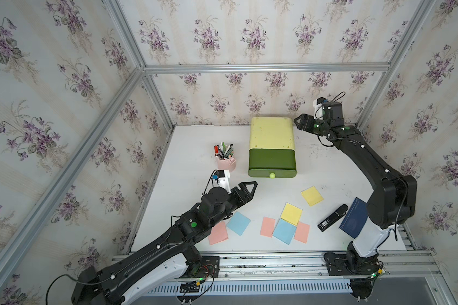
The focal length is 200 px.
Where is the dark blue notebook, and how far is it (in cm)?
(354, 220), 85.5 cm
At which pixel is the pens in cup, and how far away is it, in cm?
(222, 151), 98.4 cm
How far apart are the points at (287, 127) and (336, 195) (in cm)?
39.9
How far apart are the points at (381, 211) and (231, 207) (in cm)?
41.7
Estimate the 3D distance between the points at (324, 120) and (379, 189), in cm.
30.3
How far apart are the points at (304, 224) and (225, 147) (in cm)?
50.6
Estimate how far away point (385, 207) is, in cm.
47.2
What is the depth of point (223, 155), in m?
0.99
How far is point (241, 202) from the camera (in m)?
0.64
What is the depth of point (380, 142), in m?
1.10
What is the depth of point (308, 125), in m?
0.78
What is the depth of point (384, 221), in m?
0.49
